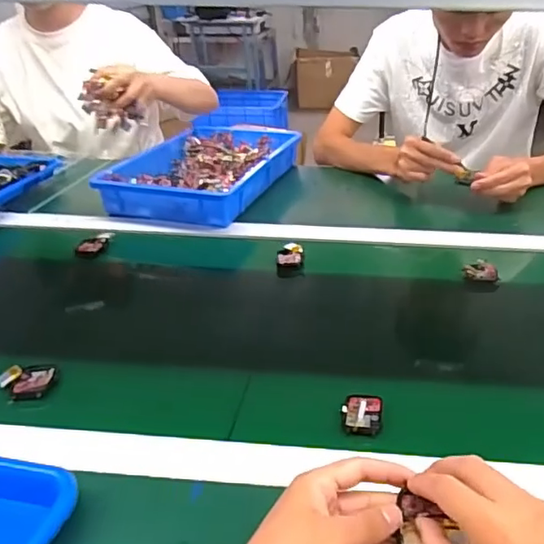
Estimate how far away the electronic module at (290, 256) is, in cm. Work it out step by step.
Opposite edges: (276, 255), (303, 255)
Actual size: about 3.9 cm
Size in the image = 303 - 276 = 27 px
Focal length: about 550 px
Distance = focal length * actual size / size in the image = 550 * 3.9 / 27 = 79.4 cm
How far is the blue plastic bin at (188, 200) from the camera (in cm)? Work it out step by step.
Opposite edges: (90, 179), (295, 164)
Actual size: about 38.6 cm
Size in the image = sqrt((295 - 90)^2 + (179 - 164)^2) = 206 px
Distance = focal length * actual size / size in the image = 550 * 38.6 / 206 = 103.1 cm
